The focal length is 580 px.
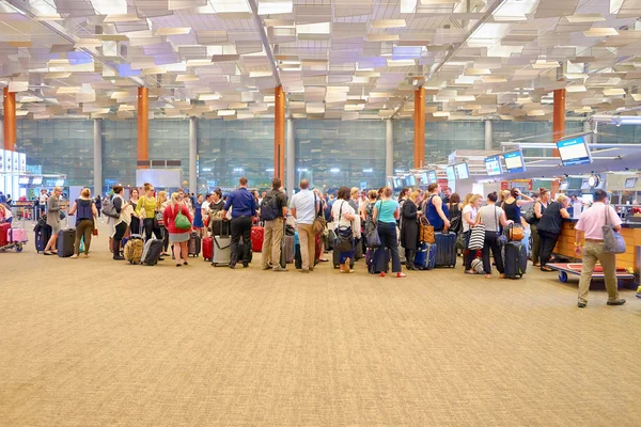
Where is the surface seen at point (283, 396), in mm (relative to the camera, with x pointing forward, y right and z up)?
(3717, -237, -1177)

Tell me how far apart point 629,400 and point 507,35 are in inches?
609

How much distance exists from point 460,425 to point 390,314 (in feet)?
10.6

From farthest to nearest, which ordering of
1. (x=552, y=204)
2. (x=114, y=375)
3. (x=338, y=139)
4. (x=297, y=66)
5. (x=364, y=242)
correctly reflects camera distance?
(x=338, y=139) > (x=297, y=66) > (x=364, y=242) > (x=552, y=204) > (x=114, y=375)

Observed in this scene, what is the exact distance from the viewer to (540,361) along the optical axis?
4.59m

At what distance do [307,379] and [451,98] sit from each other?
2551cm

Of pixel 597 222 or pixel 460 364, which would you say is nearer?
pixel 460 364

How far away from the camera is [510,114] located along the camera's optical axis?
32.6 metres

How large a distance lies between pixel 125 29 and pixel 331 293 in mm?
11836

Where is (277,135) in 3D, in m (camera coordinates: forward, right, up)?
(26.75, -2.00, 3.63)

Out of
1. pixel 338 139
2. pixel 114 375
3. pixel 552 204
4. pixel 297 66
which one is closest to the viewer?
pixel 114 375

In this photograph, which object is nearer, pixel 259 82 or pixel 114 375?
pixel 114 375

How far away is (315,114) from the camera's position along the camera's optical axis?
1320 inches

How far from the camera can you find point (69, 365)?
435cm

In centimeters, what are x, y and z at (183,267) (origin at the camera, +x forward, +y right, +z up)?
(1086, -258, -101)

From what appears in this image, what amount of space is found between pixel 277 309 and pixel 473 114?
2825cm

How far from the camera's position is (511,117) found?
33.9 meters

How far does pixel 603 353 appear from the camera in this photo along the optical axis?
486cm

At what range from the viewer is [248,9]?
51.0ft

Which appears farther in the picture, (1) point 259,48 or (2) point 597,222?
(1) point 259,48

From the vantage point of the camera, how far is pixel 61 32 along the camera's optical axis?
693 inches

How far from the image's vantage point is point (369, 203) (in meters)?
11.2

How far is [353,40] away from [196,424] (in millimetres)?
15927
